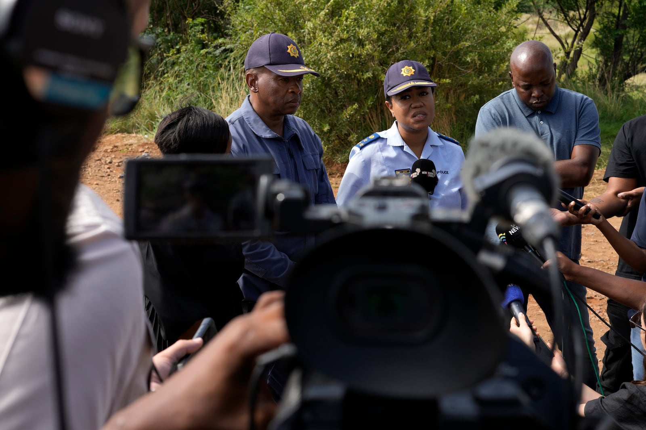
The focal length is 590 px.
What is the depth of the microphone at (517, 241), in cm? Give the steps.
Opposite edges: (496, 233), (542, 256)
Physical size across the view ≈ 26.9 cm
Apparent size = √((542 - 496)² + (256 - 233)²) = 51 px
Depth = focal length · physical size / apparent size = 590 · 26.9 / 51 = 311.2 cm
